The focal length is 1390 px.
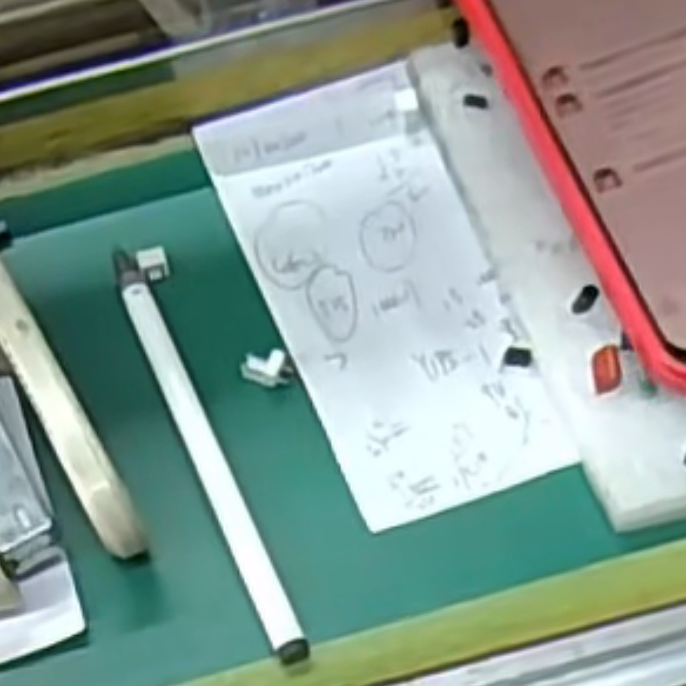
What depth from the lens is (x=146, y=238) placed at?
15.23 inches

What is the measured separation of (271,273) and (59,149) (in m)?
0.074

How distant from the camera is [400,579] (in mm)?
330

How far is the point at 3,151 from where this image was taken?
15.45 inches

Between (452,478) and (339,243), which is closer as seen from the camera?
(452,478)

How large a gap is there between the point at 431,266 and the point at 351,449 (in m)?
0.061

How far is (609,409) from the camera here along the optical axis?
1.143 ft

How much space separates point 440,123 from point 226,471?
12.4 cm

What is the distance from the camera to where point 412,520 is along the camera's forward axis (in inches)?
13.48

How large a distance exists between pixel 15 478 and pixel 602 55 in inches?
7.33

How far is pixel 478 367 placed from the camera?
1.200 ft

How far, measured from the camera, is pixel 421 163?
404mm

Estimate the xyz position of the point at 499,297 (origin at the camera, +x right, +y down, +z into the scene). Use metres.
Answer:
(0.041, -0.012, 0.377)

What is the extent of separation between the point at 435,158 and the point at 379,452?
0.097m

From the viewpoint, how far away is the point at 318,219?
393 mm

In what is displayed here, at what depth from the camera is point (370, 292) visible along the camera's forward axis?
380 millimetres

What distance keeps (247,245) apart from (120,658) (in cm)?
12.2

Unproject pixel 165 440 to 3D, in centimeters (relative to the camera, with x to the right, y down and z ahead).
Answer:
(-4.5, 2.5, 34.9)

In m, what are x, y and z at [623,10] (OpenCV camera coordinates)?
(0.073, -0.087, 0.382)
